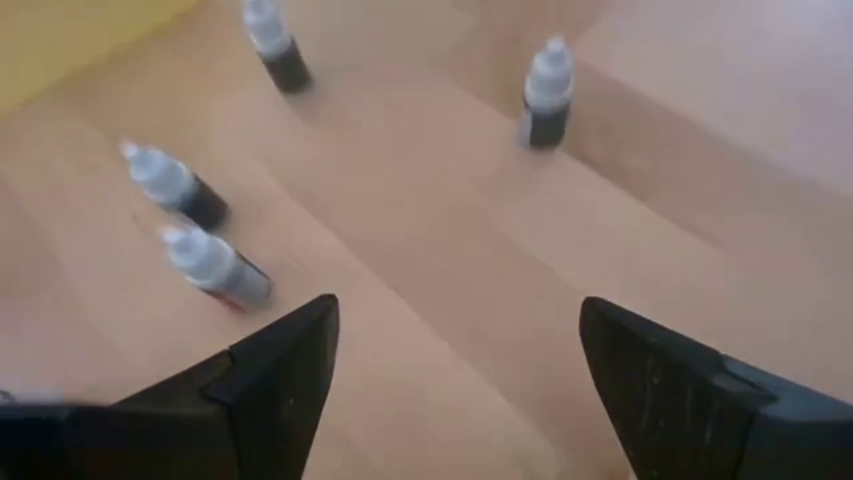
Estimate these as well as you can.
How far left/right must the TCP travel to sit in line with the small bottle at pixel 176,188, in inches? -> Probably 4.1 in to the left.
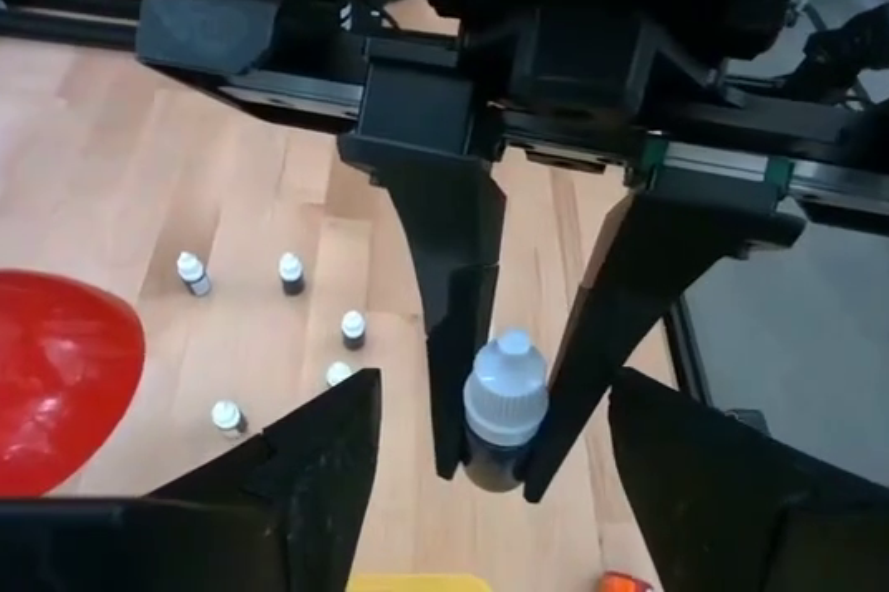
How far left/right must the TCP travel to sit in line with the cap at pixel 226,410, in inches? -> Probably 6.6 in to the left.
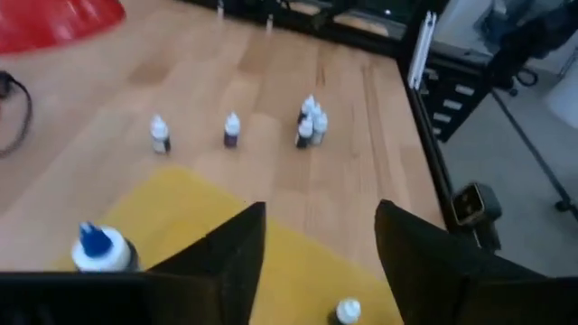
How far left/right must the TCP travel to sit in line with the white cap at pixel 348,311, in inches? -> Probably 1.4 in to the right.
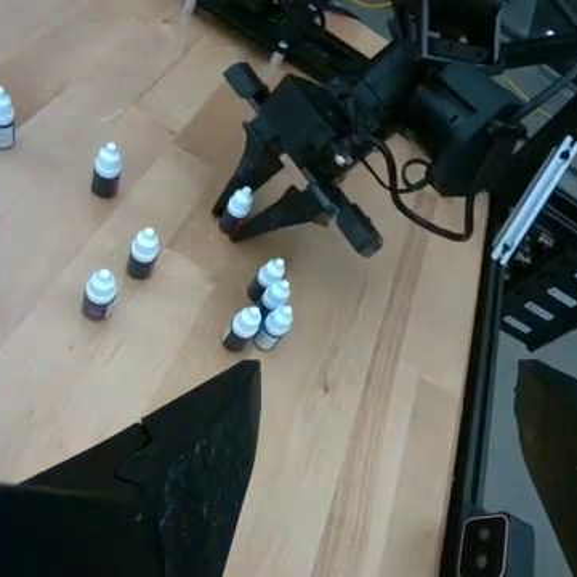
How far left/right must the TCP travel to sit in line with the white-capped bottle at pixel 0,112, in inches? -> Probably 9.2 in to the left.
